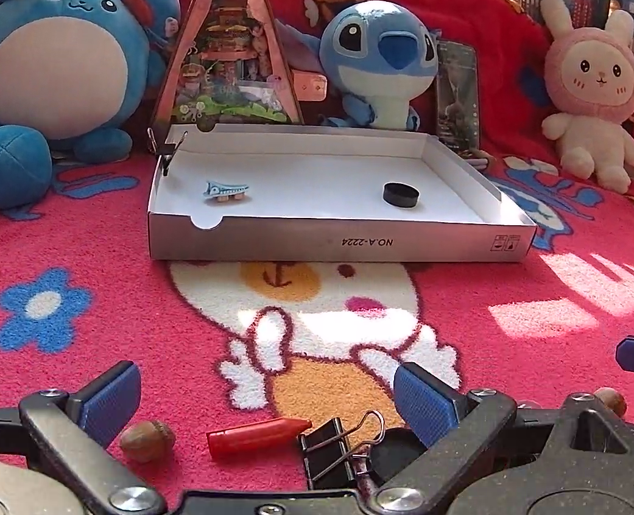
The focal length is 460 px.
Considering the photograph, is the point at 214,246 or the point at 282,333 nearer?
the point at 282,333

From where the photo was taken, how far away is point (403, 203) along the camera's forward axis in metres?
0.412

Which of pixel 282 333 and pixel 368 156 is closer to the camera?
pixel 282 333

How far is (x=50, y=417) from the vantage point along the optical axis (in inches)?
2.99

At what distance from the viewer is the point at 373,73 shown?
18.75 inches

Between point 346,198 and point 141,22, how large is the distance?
11.63 inches

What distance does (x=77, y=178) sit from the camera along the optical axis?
392mm

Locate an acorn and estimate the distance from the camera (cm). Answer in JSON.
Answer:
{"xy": [147, 439], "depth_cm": 16.2}

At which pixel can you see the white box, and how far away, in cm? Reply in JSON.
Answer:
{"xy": [334, 241], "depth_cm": 30.7}

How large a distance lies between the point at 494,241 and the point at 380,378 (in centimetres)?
16.8

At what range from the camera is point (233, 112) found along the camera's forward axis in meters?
0.477

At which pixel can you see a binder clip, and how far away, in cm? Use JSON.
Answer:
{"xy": [334, 451], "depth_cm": 17.7}

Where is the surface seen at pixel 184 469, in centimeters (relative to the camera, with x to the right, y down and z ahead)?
(-5.4, 8.9, 17.0)

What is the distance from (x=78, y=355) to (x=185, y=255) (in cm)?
10.3

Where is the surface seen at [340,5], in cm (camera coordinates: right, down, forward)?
(3.8, -32.7, 52.9)

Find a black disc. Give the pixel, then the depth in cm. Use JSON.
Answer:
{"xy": [401, 193], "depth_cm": 41.5}

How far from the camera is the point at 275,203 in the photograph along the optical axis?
1.260ft

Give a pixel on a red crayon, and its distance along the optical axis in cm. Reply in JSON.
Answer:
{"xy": [254, 433], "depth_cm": 18.0}

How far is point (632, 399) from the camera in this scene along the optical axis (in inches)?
9.17

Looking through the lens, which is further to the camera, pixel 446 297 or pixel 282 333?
pixel 446 297

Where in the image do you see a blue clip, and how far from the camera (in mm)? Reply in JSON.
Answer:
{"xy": [225, 190], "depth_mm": 369}

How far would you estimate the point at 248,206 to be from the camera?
0.371 m

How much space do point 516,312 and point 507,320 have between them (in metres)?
0.015
